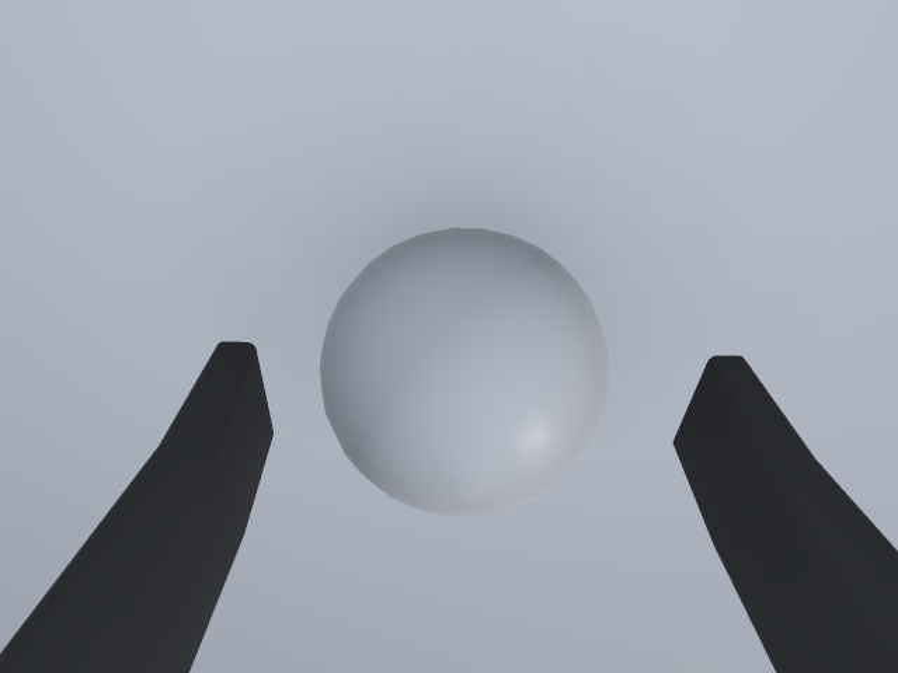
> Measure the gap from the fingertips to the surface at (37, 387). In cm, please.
10.6 centimeters
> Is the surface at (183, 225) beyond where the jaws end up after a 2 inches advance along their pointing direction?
No
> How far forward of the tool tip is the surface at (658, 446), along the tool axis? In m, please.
0.022 meters
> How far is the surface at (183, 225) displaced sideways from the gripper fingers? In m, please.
0.056 meters to the left
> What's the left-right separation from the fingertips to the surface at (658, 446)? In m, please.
0.048 meters to the right
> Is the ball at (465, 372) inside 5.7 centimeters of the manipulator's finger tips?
Yes
